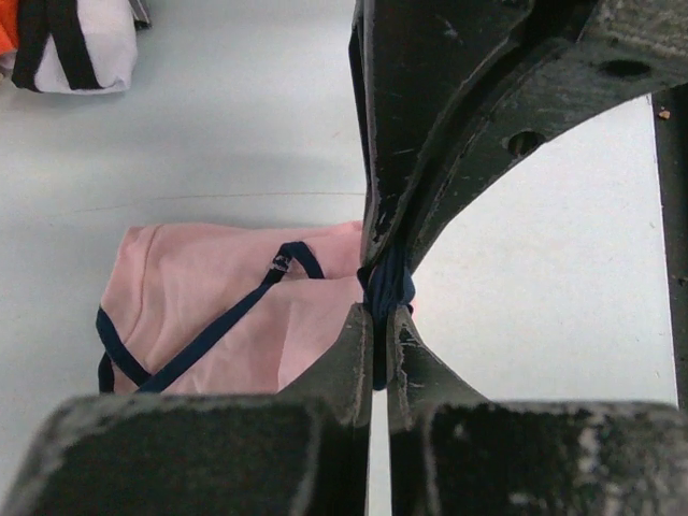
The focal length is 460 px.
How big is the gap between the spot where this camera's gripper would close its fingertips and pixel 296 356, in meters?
0.081

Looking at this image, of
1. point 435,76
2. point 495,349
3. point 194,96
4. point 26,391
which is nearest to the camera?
point 435,76

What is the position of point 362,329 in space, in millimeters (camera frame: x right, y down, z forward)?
(5, 18, 119)

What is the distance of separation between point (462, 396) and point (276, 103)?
262 mm

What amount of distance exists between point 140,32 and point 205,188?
16.6 cm

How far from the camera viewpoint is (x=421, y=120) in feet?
0.328

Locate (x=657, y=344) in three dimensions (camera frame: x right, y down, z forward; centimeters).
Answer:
(13.6, 3.8, 18.7)

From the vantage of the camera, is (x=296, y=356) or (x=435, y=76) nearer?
(x=435, y=76)

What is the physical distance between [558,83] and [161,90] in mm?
314

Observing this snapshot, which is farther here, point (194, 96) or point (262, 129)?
point (194, 96)

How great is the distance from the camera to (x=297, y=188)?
0.270 m

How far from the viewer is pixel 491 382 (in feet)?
0.657

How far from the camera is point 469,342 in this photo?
0.688 feet

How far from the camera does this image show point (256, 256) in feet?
0.827

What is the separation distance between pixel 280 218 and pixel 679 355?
0.694 feet

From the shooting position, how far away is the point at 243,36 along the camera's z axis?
334 mm

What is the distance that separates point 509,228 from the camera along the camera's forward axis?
8.90 inches

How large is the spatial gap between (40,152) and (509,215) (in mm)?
317

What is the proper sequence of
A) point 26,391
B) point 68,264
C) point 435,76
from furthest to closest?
point 68,264
point 26,391
point 435,76

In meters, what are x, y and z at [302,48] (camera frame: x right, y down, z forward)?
(-0.027, -0.141, 0.314)

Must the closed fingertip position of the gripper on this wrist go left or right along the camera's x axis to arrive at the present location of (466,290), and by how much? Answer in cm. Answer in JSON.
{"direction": "right", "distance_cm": 4.6}

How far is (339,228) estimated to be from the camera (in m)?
0.250

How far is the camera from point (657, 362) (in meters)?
0.184

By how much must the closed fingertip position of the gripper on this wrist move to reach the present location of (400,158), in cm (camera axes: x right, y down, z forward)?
(0.1, -4.4, -3.6)

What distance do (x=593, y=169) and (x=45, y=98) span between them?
0.379 meters

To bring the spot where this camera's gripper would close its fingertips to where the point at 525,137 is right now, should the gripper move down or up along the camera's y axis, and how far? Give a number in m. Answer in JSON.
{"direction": "up", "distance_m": 0.046}

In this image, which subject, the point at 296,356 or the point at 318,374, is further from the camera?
the point at 296,356
